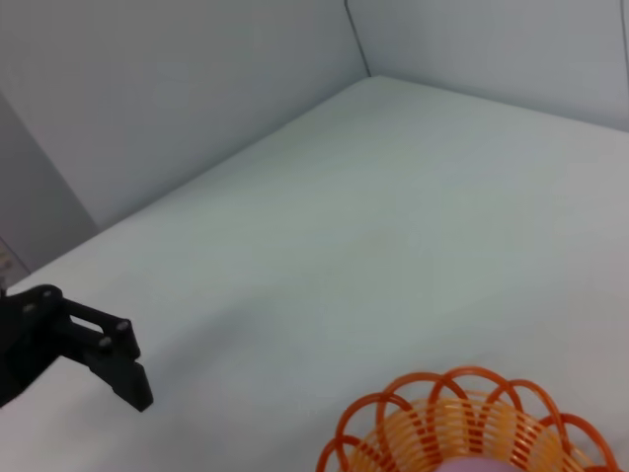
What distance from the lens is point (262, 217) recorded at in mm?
601

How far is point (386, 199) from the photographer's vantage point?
533mm

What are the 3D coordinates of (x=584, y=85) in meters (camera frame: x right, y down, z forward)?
(0.219, -0.123, 0.489)

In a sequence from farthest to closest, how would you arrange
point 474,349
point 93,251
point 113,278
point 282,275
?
1. point 93,251
2. point 113,278
3. point 282,275
4. point 474,349

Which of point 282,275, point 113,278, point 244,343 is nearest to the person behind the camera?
point 244,343

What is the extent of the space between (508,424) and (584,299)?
11.4 centimetres

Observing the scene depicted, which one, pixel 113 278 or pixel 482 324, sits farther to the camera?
pixel 113 278

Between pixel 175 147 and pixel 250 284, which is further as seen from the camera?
pixel 175 147

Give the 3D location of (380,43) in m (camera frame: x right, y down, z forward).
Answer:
(0.083, -0.242, 0.757)

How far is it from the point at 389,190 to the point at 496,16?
18.0 centimetres

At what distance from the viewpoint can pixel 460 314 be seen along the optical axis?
0.380m

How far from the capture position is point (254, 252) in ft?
1.801

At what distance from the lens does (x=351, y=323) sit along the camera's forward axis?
1.361ft

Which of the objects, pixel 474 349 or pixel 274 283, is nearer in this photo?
pixel 474 349

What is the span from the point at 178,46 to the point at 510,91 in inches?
15.11

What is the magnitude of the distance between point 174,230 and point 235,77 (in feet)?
0.733

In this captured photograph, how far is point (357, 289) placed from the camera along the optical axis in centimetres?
44.2

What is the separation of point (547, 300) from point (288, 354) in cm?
17.2

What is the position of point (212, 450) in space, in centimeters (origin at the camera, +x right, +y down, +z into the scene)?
(-6.2, 13.2, 37.0)

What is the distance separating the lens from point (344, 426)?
29.2cm

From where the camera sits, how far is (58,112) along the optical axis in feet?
2.254

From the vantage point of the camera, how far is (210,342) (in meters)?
0.462
